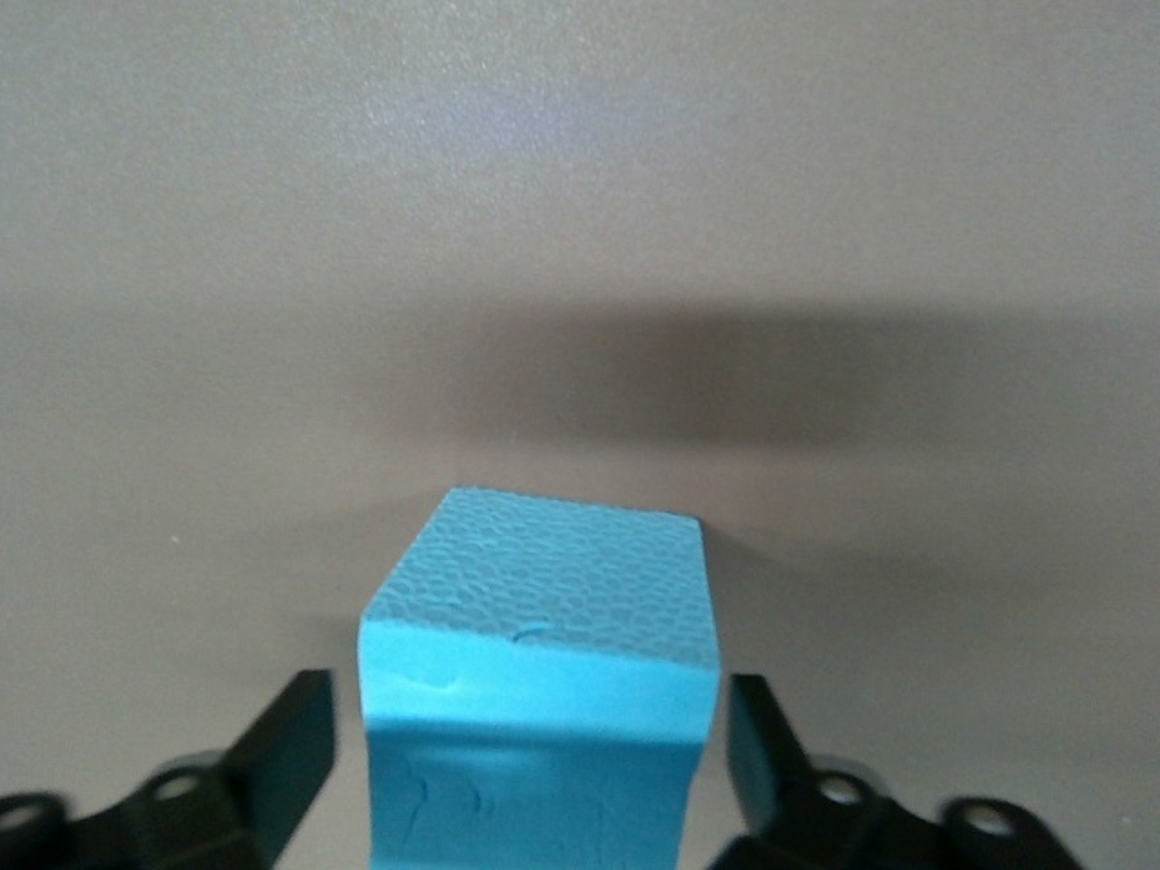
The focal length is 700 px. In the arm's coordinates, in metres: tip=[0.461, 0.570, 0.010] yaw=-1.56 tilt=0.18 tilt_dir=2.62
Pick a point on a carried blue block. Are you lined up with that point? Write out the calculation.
Carried blue block: pixel (535, 696)
Going straight down, the gripper lands at: (538, 693)
Gap right in the picture ≈ 0.006 m
Gap up in the picture ≈ 0.026 m
Picture right, in the arm's axes = (cos(yaw), sin(yaw)) = (cos(-1.56), sin(-1.56)) = (0.011, -1.000)
Picture up, in the arm's axes = (-sin(yaw), cos(yaw)) = (1.000, 0.011)
Move = gap right × picture right + gap up × picture up = 0.006 × (0.011, -1.000) + 0.026 × (1.000, 0.011) = (0.026, -0.006) m
Target = tip + move = (0.461, 0.570) + (0.026, -0.006) = (0.487, 0.564) m
Distance to move = √(0.026² + (-0.006)²) = 0.027 m
Lined up (within 0.02 m)? 0.027 ≥ 0.02, so no
